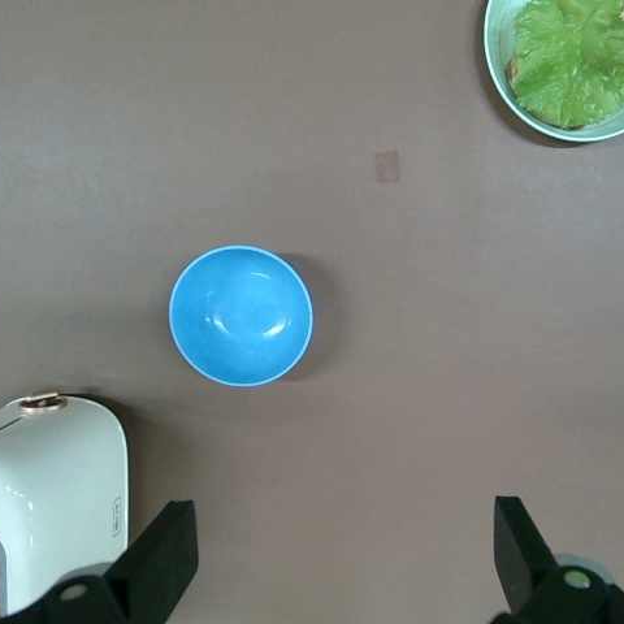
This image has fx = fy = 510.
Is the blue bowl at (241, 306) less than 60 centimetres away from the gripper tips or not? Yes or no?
yes
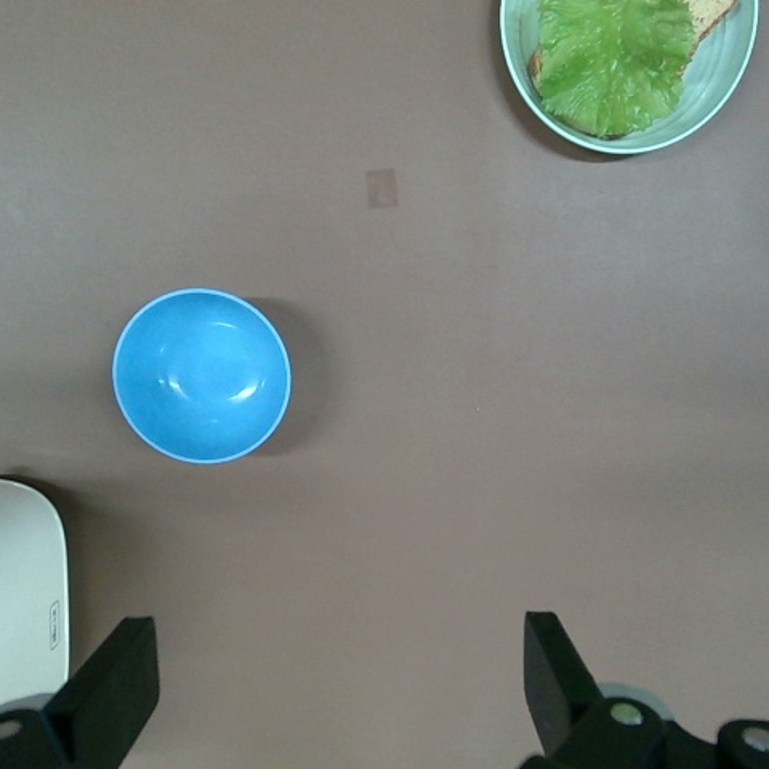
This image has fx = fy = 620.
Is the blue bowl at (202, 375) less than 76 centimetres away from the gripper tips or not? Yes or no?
yes
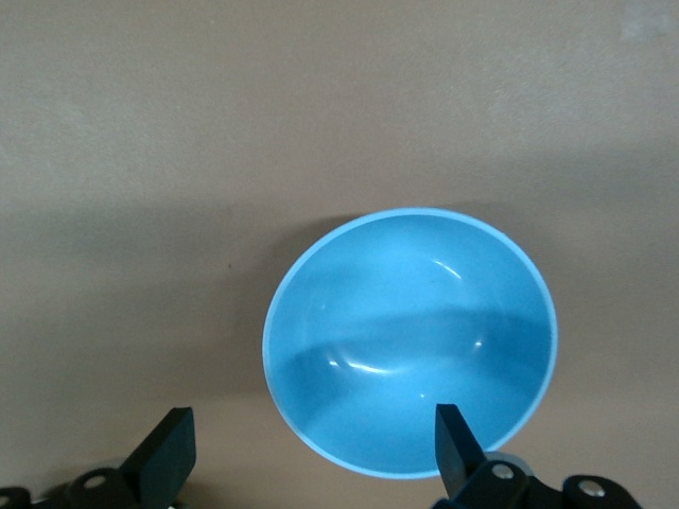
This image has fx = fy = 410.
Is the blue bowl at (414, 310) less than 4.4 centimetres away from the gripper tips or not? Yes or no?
no
